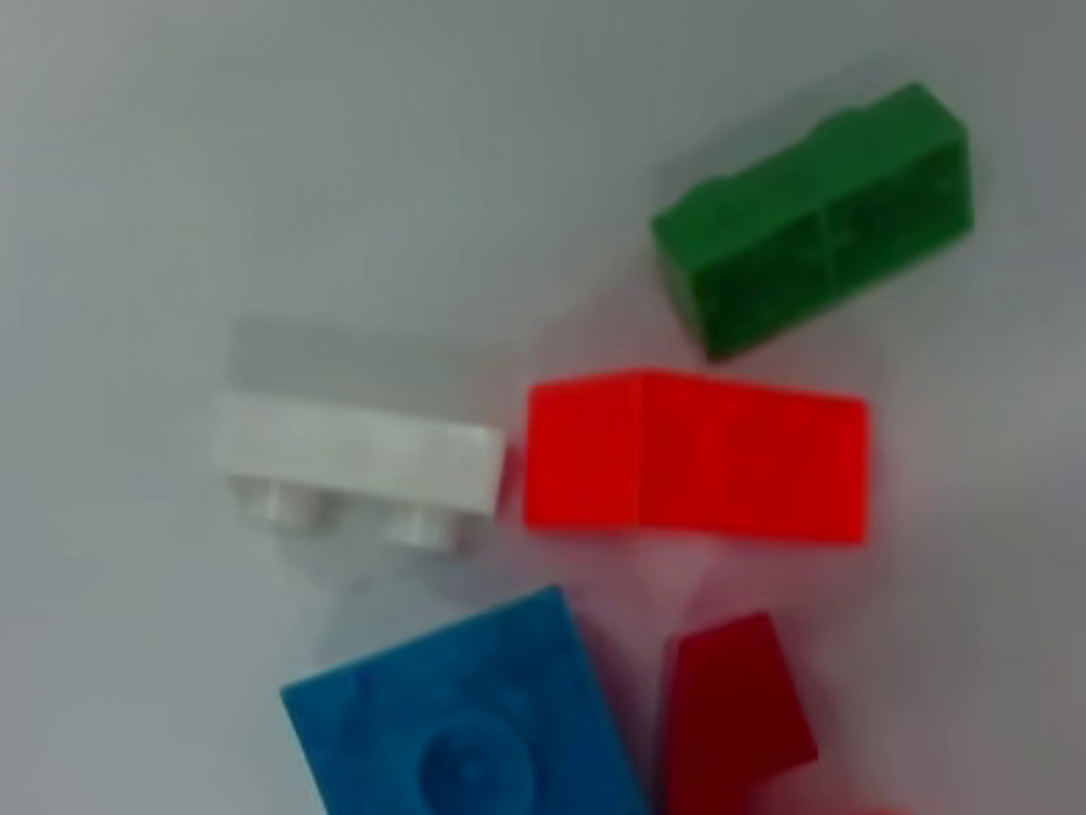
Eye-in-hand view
> To push the green block at (x=774, y=241) off the nearer of the photo's left and right edges, which side of it do I poke, right or left?
Left.
> Is the green block at (x=774, y=241) closer to the image's right edge than to its left edge?
Yes.
